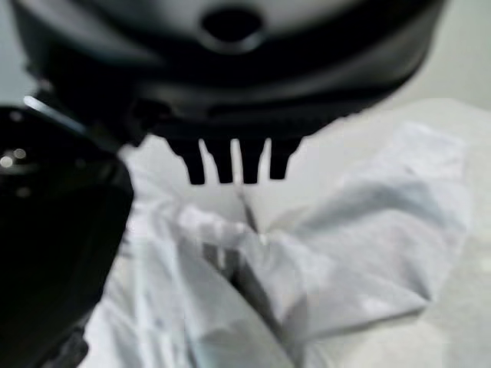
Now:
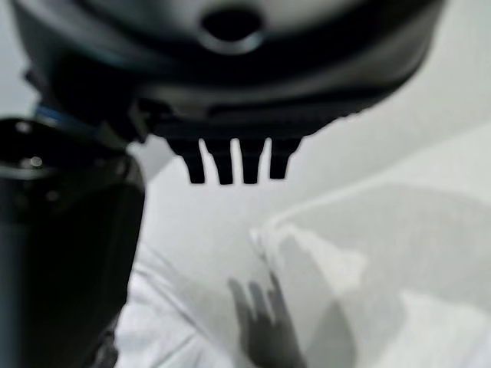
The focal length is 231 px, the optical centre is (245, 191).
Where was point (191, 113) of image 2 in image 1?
on the gripper
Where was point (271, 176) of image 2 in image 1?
on the gripper
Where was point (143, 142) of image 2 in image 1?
on the gripper
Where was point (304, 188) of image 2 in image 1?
hidden
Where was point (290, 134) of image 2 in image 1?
on the gripper
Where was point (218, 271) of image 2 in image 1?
[201, 192]
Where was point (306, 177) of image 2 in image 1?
hidden
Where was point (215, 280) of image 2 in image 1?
[200, 197]
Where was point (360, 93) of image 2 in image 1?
on the gripper
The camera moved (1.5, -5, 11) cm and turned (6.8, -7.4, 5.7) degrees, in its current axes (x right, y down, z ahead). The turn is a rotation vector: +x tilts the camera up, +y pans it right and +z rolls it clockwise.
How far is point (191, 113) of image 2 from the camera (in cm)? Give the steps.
Match in image 1: it moves with the camera, so can't triangulate
Estimated depth ≈ 6.4 cm
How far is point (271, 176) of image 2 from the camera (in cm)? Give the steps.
Match in image 1: it moves with the camera, so can't triangulate
Estimated depth ≈ 12.4 cm
